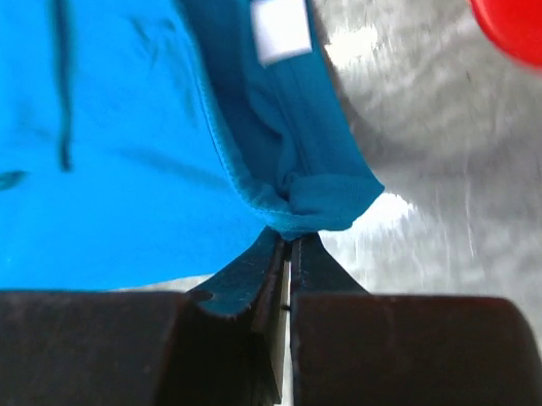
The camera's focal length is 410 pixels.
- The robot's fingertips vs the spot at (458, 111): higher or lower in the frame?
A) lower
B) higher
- A
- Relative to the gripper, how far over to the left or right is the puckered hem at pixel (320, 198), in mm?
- 10 mm to the right.
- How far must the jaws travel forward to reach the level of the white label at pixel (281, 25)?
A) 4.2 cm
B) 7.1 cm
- B
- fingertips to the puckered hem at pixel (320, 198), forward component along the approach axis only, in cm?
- 0.9 cm.
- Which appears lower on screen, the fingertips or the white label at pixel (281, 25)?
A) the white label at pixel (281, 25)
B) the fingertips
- B
